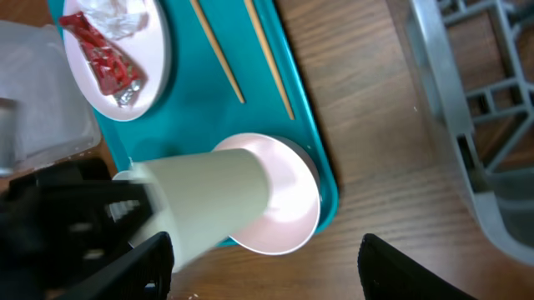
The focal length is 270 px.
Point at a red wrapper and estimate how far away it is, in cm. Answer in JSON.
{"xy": [115, 72], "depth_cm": 33.3}
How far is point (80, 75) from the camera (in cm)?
37.1
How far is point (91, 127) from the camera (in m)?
0.408
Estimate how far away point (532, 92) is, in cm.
18.0
